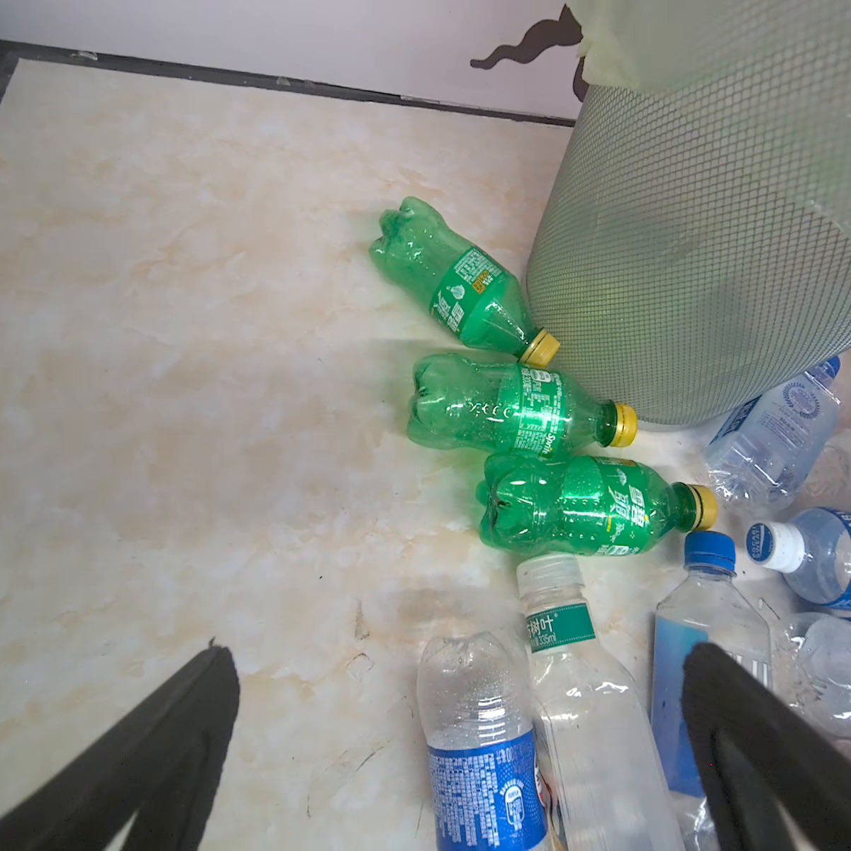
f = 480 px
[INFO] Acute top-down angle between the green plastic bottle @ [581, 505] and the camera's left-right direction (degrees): 1
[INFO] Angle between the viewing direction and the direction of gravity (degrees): 24
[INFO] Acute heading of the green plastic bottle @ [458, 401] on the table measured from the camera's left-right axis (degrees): 5
